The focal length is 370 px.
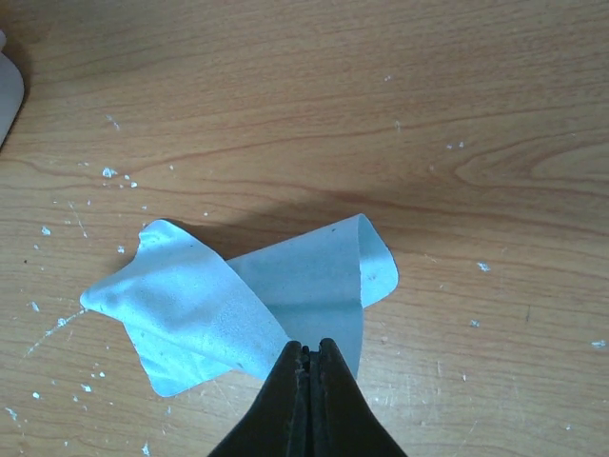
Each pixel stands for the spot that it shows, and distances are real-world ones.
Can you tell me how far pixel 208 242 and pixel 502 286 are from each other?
12.8 centimetres

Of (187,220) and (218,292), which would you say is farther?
(187,220)

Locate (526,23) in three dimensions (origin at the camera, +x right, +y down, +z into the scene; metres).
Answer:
(0.080, -0.073, 0.132)

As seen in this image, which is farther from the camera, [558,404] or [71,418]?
[71,418]

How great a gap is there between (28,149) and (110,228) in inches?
2.74

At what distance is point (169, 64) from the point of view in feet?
0.573

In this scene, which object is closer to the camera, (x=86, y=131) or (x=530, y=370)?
(x=530, y=370)

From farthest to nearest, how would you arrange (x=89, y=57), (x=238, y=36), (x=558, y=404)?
1. (x=89, y=57)
2. (x=238, y=36)
3. (x=558, y=404)

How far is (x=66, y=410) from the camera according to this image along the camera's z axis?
0.711 ft

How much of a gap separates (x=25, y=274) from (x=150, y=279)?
0.105 meters

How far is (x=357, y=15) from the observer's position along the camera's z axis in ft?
0.486

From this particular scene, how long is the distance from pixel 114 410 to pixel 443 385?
17.6 cm

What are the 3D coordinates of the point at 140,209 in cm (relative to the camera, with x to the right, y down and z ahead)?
(-8.3, -0.8, 18.7)

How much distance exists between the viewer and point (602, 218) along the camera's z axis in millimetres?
131

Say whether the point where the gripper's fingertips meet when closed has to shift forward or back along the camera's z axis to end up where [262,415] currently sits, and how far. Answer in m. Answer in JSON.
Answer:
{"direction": "back", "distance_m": 0.037}

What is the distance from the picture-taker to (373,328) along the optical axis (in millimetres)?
159

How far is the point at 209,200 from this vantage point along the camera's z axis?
17.5cm

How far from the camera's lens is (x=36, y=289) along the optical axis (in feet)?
0.702

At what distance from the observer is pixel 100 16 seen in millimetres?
183

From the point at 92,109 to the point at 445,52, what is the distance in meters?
0.170

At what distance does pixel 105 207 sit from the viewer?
19.4cm

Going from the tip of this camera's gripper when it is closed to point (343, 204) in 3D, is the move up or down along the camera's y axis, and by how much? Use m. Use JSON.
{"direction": "up", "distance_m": 0.042}

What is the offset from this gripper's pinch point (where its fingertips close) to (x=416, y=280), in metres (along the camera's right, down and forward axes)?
(0.044, -0.011, 0.056)

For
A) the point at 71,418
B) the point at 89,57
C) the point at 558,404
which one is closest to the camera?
the point at 558,404

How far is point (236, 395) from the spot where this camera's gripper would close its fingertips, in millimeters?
106

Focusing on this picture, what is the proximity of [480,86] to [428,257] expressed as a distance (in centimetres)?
6.8

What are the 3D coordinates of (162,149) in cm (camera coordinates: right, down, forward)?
(-6.9, -3.8, 18.0)
